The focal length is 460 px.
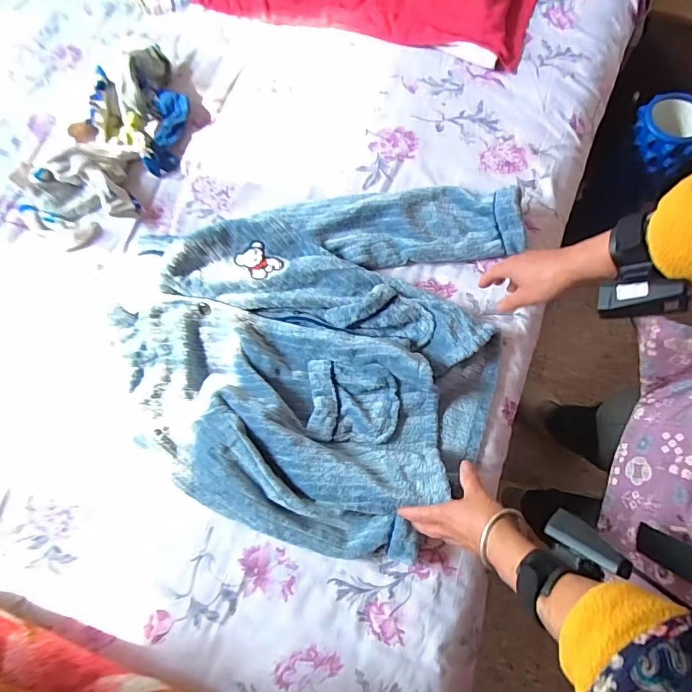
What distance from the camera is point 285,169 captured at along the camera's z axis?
31.44 inches

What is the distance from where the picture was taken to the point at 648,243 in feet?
1.316

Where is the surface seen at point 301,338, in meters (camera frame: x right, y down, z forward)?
(-0.066, -0.011, 0.682)

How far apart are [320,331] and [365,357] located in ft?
0.269

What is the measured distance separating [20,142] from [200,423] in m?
0.660

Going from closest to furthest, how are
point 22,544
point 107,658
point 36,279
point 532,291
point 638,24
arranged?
point 532,291 → point 107,658 → point 22,544 → point 36,279 → point 638,24

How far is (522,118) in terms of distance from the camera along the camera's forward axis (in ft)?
2.688

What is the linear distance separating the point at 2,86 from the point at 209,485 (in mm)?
866

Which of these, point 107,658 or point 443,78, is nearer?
point 107,658

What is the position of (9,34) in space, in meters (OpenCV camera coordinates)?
(-0.662, -0.612, 0.896)

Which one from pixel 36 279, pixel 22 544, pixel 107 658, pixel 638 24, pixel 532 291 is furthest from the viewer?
pixel 638 24

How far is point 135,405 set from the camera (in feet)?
2.154

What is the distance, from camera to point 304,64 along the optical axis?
85.6cm

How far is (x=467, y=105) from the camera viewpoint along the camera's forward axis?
2.687 ft

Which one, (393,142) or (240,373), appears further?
(393,142)

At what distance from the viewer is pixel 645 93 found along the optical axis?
102.8 cm

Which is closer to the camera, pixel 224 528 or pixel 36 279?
pixel 224 528

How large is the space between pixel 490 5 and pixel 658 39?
383mm

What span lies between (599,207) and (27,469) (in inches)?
53.13

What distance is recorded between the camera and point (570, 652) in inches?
13.10

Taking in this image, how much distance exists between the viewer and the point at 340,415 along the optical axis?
2.153ft

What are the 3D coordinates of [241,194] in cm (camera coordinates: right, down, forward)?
(-17.9, -25.9, 78.1)

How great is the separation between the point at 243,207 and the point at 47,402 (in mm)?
436
